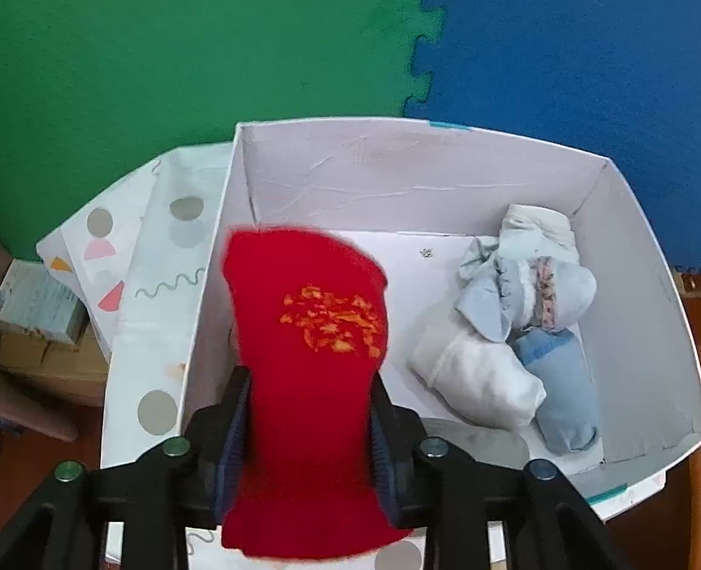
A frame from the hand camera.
estimated depth of the patterned lid at [166, 283]: 0.25 meters
the surface at [15, 266] farther than the surface at [261, 172] by: 0.19 meters
the open white box at [430, 162] observed depth: 0.24 meters
the surface at [98, 46] camera depth: 0.23 meters
the surface at [559, 302] z-depth: 0.21 meters
line length the patterned lid at [166, 283] to the open white box at [430, 162]: 0.21 meters
direct distance the surface at [242, 147]–the surface at [396, 17]: 0.19 meters
